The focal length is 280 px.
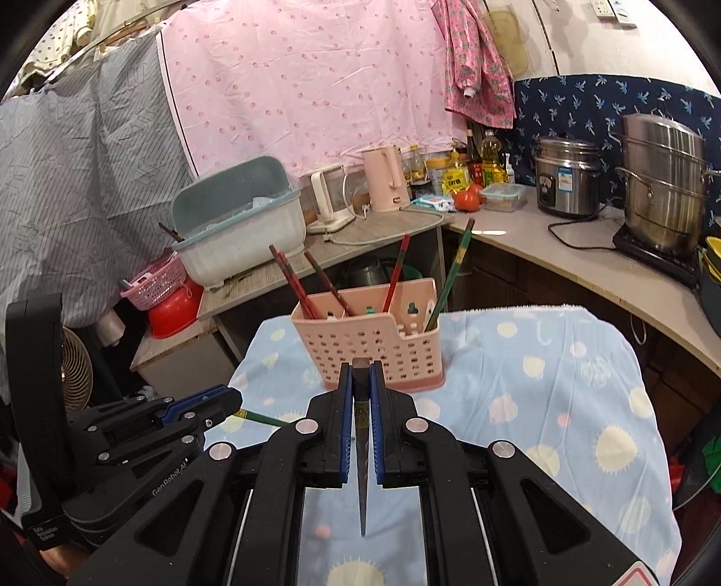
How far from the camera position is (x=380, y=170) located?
907 mm

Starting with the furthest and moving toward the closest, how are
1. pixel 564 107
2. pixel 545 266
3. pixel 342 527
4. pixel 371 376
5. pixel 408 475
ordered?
pixel 564 107, pixel 545 266, pixel 342 527, pixel 371 376, pixel 408 475

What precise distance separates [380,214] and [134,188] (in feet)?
3.029

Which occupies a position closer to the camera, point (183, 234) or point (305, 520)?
point (305, 520)

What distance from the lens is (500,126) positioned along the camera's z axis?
3.138 ft

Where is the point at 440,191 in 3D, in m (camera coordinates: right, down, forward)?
(0.315, -0.454, 1.040)

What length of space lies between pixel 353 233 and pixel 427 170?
1.598 ft

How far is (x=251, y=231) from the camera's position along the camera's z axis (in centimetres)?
71.3

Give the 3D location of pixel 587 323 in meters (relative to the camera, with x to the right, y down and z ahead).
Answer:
(0.378, 0.034, 0.358)

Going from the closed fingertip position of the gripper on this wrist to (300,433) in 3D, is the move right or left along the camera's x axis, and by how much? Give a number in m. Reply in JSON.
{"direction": "left", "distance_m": 0.019}

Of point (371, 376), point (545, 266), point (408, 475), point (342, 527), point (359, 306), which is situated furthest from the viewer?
point (545, 266)

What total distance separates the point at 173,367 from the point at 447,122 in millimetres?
1478

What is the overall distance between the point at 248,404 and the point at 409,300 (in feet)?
1.049

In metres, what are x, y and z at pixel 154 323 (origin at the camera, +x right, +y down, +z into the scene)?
(-0.711, 0.068, 0.763)

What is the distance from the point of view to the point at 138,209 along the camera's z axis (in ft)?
2.351

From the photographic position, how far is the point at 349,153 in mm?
980

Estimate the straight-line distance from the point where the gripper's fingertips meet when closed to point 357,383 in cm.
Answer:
2.0

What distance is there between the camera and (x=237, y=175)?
0.772m

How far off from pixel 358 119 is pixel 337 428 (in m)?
1.137

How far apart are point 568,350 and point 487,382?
14.1cm

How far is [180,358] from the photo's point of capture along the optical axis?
2.356ft

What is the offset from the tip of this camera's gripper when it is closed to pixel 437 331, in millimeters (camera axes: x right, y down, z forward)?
(90, -2, 203)

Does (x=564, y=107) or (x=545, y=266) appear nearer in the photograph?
(x=545, y=266)

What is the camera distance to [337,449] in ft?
0.233

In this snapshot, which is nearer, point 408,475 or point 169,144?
point 408,475

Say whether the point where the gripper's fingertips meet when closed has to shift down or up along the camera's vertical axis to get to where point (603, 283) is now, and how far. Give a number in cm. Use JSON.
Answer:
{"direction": "up", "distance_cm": 7.8}

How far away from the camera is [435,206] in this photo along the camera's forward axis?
92.7cm
